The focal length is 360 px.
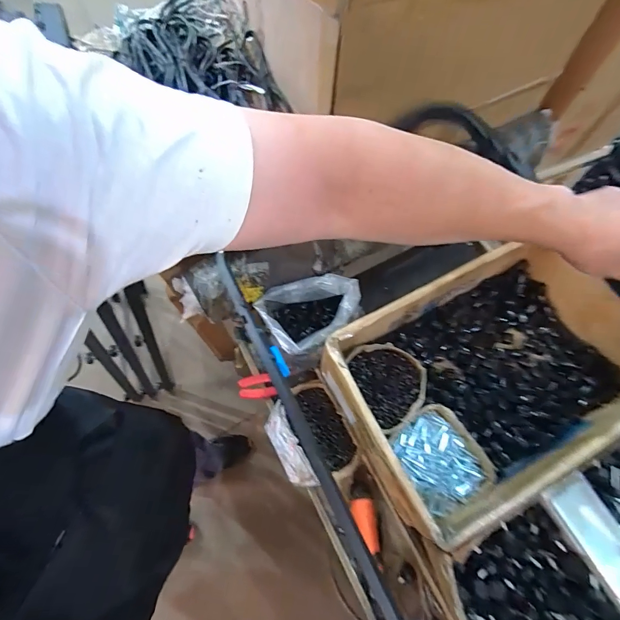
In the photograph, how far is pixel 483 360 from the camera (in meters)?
0.756

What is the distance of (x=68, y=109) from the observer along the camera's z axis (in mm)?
155

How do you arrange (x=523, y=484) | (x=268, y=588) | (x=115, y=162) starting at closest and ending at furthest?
1. (x=115, y=162)
2. (x=523, y=484)
3. (x=268, y=588)

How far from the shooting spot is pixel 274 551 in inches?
46.14

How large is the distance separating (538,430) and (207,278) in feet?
2.186

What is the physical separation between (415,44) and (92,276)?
548mm

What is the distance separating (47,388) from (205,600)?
1.321 metres

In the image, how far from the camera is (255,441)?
1.335 meters

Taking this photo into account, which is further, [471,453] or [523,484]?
[471,453]

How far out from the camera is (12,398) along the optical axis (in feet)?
0.760

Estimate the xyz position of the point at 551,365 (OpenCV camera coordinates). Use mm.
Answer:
(500, 115, 743)

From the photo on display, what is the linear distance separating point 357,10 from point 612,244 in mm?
410

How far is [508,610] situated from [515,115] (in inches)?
36.48

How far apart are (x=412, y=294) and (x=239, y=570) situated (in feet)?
3.673

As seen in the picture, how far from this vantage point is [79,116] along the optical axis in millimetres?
158

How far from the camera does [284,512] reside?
1.217 m

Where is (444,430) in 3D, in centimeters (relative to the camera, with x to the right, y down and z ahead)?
(24.3, 21.7, 64.7)

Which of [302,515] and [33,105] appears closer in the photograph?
[33,105]

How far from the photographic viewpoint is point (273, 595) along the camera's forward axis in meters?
1.127

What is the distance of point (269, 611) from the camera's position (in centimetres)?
111.9

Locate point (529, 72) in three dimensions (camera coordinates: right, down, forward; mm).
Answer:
(400, -435, 655)

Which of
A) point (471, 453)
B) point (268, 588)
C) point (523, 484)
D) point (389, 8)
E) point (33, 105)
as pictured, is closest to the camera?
point (33, 105)
